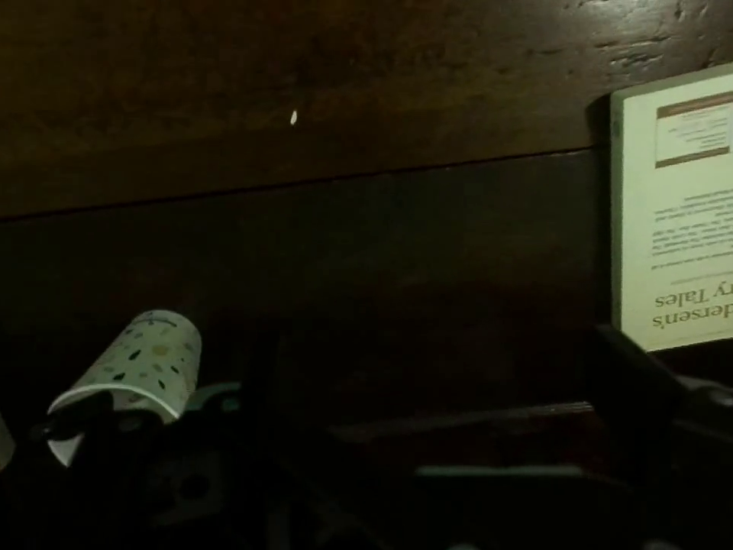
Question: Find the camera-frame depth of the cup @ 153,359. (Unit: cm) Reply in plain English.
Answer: Roughly 36.4cm.

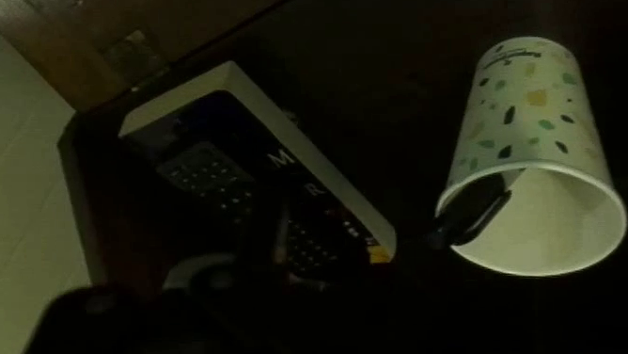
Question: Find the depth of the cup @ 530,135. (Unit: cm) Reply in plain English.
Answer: Roughly 32.1cm.

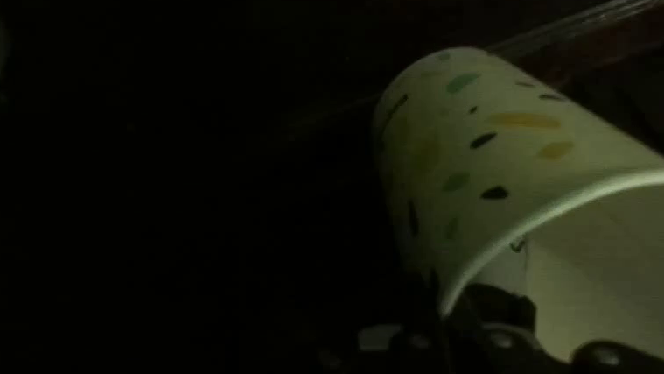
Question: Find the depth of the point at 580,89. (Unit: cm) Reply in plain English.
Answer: Roughly 26.4cm.

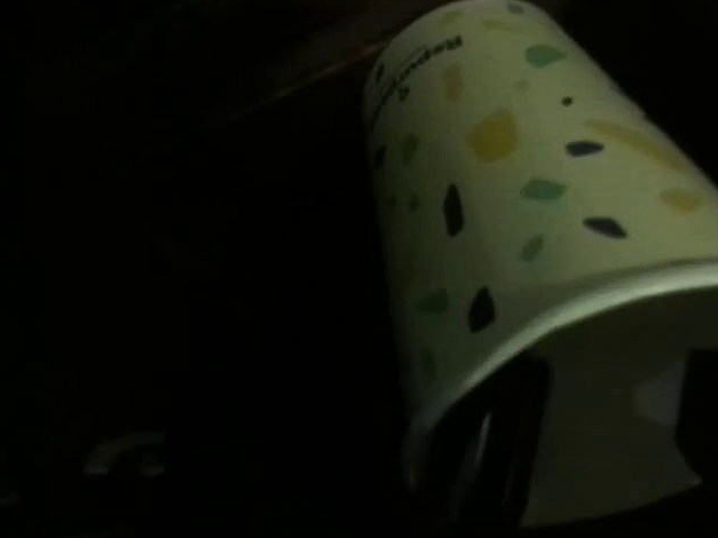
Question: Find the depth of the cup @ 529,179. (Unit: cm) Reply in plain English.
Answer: Roughly 16.6cm.

